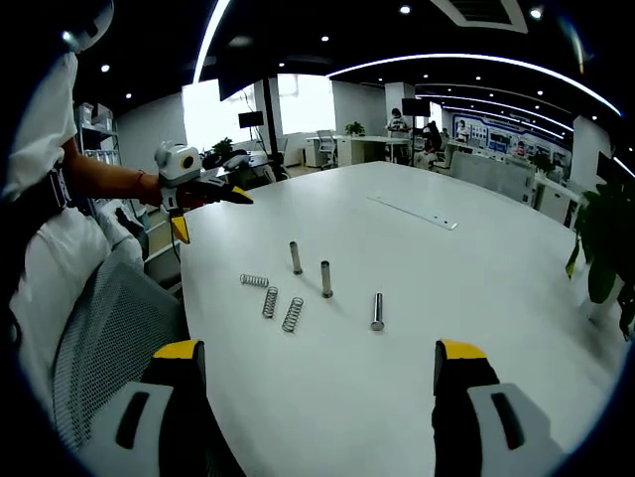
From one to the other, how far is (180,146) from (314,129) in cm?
533.0

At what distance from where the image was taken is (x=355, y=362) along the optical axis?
8.36 inches

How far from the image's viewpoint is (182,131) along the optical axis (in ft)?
10.289

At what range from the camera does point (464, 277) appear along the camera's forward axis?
0.999ft

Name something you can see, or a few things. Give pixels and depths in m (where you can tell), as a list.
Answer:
- grey mesh chair (93, 337)
- pins (326, 279): 0.290 m

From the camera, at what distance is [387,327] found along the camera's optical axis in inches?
9.79

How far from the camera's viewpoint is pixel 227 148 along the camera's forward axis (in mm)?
2648

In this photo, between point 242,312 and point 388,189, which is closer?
point 242,312

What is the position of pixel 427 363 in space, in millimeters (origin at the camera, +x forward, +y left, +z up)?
(195, -124, -136)

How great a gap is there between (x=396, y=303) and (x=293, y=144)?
5.222m

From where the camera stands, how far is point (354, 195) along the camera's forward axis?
688 mm

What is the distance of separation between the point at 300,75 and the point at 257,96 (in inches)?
52.06

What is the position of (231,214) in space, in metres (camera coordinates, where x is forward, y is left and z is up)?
(0.639, 0.294, 0.107)

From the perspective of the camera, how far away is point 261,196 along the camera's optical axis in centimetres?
76.7

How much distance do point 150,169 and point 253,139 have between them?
2368 millimetres

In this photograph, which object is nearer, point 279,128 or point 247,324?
point 247,324

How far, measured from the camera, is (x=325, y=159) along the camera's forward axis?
15.225 ft

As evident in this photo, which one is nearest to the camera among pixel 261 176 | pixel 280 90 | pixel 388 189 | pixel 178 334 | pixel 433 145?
pixel 178 334
